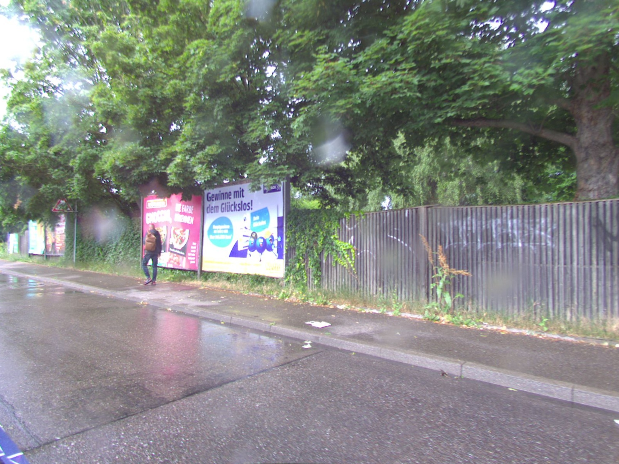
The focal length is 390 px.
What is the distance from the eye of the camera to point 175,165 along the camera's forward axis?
373 inches

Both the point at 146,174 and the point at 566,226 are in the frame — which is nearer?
the point at 566,226

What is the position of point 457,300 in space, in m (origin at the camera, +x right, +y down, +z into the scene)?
(2.54, 1.15, 6.81)

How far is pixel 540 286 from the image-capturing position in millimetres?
6297

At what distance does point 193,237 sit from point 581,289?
10.1 m

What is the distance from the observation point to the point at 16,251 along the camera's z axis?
2980 centimetres

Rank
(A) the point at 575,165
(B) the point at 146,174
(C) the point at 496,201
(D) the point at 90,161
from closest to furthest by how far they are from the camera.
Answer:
(A) the point at 575,165 < (B) the point at 146,174 < (D) the point at 90,161 < (C) the point at 496,201

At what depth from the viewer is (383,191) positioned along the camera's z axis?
10.8 metres

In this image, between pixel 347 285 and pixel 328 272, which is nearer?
pixel 347 285

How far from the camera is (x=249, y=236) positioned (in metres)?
10.6

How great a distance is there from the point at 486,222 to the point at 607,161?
6.79 feet

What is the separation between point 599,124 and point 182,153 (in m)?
7.95

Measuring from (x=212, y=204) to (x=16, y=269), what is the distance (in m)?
14.4

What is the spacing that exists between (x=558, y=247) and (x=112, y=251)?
15.6 m

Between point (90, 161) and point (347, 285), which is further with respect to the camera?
point (90, 161)

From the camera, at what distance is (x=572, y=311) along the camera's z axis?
19.8 ft

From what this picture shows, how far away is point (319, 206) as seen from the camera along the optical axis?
12.7m

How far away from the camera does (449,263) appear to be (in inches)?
283

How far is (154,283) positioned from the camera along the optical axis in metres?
10.8

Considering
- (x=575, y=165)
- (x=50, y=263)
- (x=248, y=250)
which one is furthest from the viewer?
(x=50, y=263)

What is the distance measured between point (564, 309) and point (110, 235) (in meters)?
16.1

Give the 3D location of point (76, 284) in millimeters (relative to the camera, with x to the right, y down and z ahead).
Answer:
(-7515, 1652, 12040)

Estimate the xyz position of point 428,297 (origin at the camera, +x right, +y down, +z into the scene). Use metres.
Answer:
(2.20, 1.18, 7.33)
